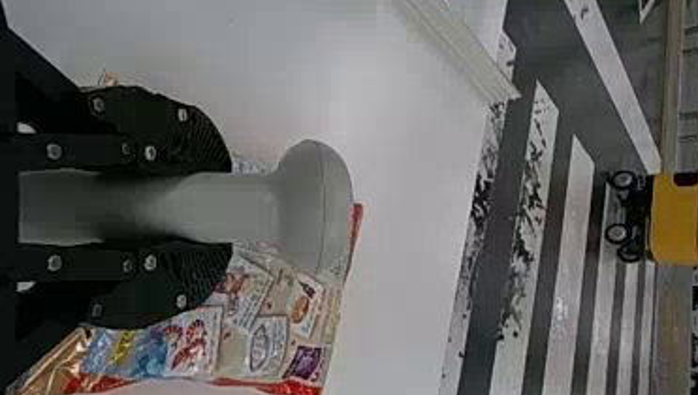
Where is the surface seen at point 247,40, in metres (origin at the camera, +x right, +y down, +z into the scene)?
(-0.079, -0.122, 0.321)

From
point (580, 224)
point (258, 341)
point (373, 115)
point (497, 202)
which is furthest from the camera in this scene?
point (580, 224)

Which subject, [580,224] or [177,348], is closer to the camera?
[177,348]

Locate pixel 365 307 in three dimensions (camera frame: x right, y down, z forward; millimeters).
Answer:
(17, 110, 405)

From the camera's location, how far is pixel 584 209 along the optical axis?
3154 millimetres

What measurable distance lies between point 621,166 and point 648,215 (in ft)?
2.402

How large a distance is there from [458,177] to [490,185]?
1.703 metres

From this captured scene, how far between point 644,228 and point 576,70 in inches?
59.62

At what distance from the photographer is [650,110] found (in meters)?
4.991

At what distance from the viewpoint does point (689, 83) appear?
605.4 centimetres

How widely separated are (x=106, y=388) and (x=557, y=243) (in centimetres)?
300.3

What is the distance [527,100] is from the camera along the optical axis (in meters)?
2.471

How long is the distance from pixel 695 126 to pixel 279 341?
767.0cm

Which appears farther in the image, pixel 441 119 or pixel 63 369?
pixel 441 119

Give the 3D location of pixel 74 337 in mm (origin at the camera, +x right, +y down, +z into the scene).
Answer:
(-135, 69, 202)

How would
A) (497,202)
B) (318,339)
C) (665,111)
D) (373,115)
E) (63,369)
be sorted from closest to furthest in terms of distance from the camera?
(63,369)
(318,339)
(373,115)
(497,202)
(665,111)

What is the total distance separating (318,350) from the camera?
0.297m

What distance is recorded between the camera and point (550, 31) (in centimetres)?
275.5

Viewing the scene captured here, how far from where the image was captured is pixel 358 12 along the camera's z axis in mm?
405

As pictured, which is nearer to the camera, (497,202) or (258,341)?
(258,341)

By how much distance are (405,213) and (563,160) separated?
9.341 ft

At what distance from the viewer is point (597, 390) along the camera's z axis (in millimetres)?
3311

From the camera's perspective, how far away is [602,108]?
359.3 cm
